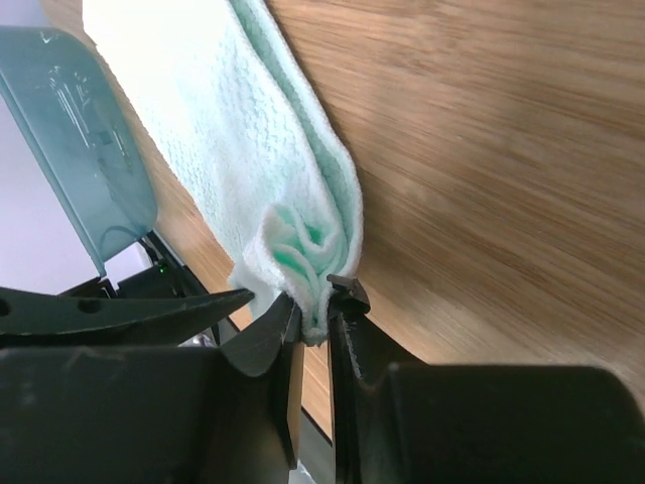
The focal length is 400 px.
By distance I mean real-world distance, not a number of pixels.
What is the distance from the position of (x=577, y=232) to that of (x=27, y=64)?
381mm

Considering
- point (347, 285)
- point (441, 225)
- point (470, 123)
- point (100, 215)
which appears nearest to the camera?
point (470, 123)

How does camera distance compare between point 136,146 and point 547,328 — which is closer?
point 547,328

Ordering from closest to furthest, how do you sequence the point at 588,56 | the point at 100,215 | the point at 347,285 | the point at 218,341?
the point at 588,56
the point at 347,285
the point at 100,215
the point at 218,341

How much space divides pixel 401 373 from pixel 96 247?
1.285 ft

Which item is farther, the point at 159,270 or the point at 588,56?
the point at 159,270

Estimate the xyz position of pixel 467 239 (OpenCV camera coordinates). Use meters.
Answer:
(0.038, -0.001, 0.104)

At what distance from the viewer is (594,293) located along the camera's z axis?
8.3cm

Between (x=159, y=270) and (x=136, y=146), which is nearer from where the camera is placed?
(x=136, y=146)

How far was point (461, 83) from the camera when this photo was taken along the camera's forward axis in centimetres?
8.6

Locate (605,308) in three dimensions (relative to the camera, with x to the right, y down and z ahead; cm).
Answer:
(5.9, 1.4, 8.2)

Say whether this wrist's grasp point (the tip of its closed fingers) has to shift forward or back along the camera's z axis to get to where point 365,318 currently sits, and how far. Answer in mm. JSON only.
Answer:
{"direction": "back", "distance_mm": 44}

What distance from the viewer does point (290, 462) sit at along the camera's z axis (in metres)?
0.090

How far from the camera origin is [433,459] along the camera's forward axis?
1.17 inches

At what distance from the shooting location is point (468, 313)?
0.116 metres

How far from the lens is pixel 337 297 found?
124 mm

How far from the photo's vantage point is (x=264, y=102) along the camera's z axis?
14.1 cm

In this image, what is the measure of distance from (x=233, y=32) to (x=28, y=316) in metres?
0.125

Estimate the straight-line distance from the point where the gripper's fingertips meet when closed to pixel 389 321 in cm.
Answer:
3.1

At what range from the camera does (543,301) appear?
0.094 meters

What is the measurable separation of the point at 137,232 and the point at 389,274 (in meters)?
0.337

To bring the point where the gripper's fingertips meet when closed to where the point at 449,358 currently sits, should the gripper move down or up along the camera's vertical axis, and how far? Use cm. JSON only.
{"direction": "down", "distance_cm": 2.1}

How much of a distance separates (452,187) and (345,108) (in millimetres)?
42

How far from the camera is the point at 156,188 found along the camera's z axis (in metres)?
0.385

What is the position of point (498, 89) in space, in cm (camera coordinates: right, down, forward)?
(3.6, -3.1, 8.0)

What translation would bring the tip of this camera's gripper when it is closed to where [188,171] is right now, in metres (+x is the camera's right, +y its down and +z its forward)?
(-0.070, -0.055, 0.062)

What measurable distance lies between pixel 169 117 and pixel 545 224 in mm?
181
